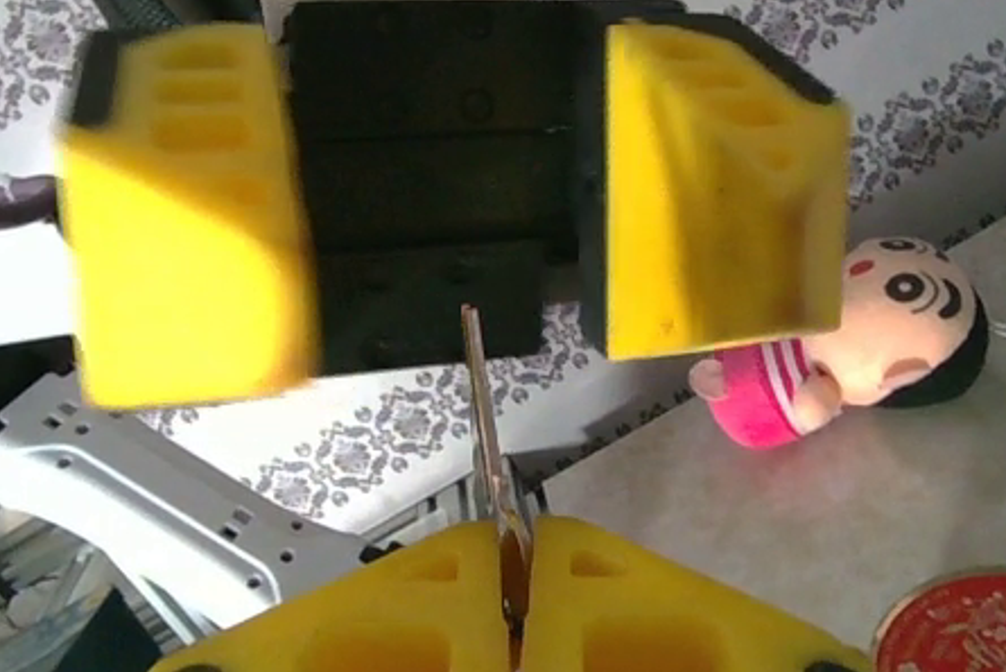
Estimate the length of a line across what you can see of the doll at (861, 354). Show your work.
Actual size ≈ 17.1 cm
Edges: (740, 443), (967, 278)
Size in the image = √((967 - 740)² + (443 - 278)²) = 281 px
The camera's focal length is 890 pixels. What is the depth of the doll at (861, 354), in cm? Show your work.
Distance from the camera = focal length × actual size / size in the image = 890 × 17.1 / 281 = 54.2 cm
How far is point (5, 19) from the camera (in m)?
0.636
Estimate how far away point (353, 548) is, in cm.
42.6
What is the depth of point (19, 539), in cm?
110.8
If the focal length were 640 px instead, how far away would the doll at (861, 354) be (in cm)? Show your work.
Distance from the camera = focal length × actual size / size in the image = 640 × 17.1 / 281 = 38.9 cm
